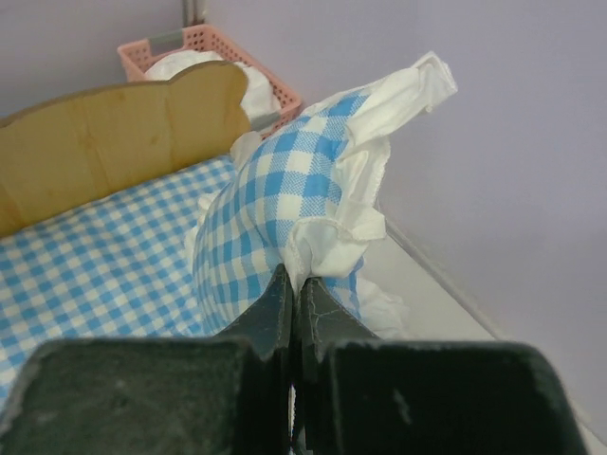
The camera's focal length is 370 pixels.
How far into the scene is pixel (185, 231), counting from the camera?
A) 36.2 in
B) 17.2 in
B) 17.2 in

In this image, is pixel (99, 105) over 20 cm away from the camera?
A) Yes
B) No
A) Yes

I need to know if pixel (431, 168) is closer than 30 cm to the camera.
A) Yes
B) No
B) No

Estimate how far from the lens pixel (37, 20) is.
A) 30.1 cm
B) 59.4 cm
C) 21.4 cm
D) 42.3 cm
B) 59.4 cm

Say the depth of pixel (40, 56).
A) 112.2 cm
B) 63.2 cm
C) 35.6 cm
B) 63.2 cm

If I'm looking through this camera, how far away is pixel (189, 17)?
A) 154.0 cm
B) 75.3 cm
B) 75.3 cm

